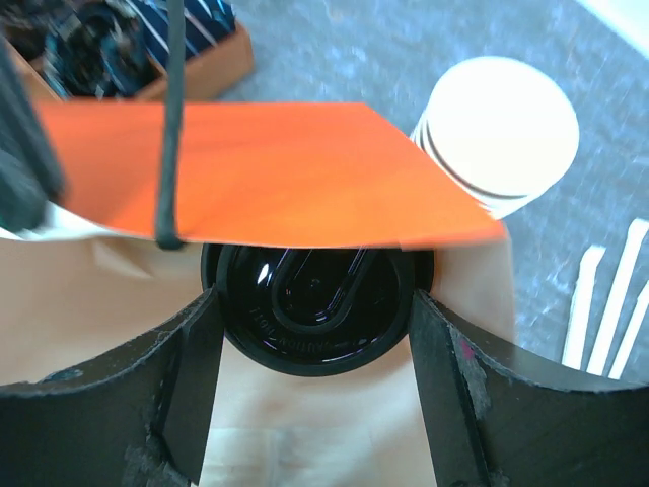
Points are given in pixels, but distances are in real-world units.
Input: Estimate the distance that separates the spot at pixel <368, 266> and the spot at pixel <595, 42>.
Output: about 0.510 m
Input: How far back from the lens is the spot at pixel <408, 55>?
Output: about 0.439 m
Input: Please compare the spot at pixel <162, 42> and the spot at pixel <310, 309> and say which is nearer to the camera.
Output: the spot at pixel <310, 309>
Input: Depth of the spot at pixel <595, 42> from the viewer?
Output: about 0.466 m
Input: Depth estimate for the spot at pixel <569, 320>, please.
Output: about 0.358 m
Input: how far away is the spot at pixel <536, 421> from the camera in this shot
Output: about 0.060 m
